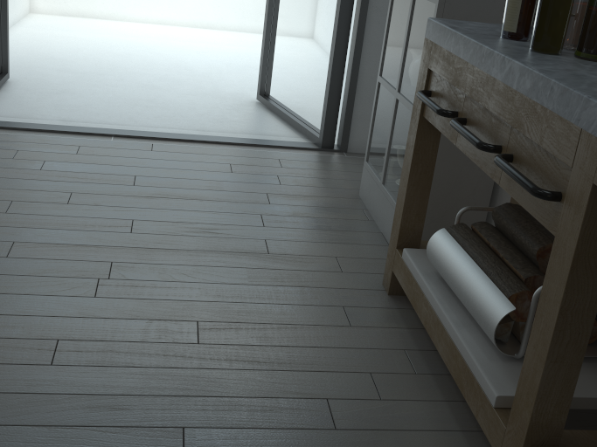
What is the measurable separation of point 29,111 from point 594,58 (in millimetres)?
3318

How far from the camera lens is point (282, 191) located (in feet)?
11.9

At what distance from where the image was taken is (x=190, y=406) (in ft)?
6.68

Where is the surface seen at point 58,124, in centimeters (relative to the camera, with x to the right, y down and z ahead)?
(-131, -54, 419)

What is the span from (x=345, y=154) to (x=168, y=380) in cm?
238

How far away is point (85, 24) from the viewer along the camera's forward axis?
23.6 feet

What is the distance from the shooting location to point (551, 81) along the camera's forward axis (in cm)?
166

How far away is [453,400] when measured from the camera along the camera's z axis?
7.25 ft

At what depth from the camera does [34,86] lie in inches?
192

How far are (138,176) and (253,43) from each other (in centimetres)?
404

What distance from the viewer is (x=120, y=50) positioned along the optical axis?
6.27 m

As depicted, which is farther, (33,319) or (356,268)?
(356,268)

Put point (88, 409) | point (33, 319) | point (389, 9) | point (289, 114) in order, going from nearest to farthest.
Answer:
point (88, 409) → point (33, 319) → point (389, 9) → point (289, 114)

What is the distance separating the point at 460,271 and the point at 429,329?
9.3 inches

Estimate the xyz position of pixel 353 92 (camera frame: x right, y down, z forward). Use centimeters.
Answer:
(30, -71, 419)

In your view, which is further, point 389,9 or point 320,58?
point 320,58

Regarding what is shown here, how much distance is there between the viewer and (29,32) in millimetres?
6524

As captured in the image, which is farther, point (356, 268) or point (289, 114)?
point (289, 114)

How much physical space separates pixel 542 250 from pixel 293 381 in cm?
78

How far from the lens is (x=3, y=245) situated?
2760 millimetres

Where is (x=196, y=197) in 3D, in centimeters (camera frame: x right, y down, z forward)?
(-45, -11, 342)

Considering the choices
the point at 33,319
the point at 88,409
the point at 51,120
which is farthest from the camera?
the point at 51,120

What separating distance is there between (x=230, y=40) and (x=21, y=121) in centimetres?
347
